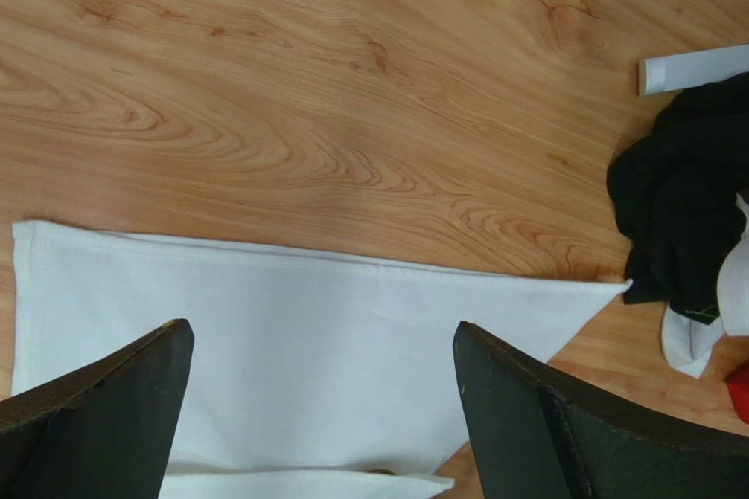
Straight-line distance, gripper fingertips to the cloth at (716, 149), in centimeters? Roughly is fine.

Looks like 40 cm.

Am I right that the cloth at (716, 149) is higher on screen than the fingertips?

Yes.

